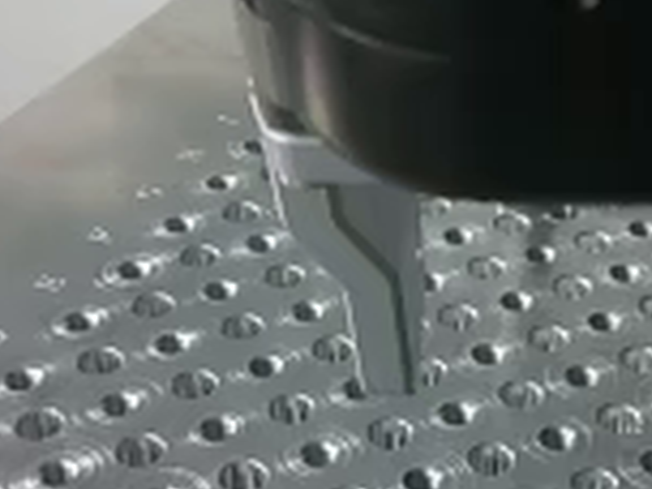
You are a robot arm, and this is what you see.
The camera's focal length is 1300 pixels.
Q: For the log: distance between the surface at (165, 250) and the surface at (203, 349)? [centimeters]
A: 3.7 cm.
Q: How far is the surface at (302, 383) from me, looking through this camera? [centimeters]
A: 25.9 cm.
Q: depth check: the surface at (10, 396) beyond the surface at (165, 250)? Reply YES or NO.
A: NO.
